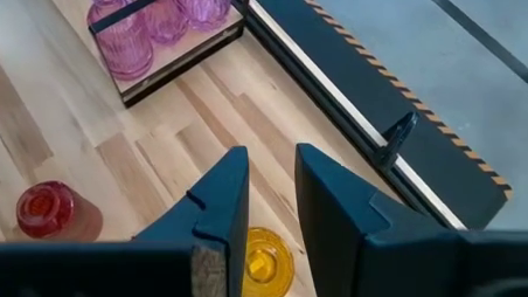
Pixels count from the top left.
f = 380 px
Query: Hey, is the yellow vase @ (263, 258) within 20 inches of your fingertips right now?
Result: yes
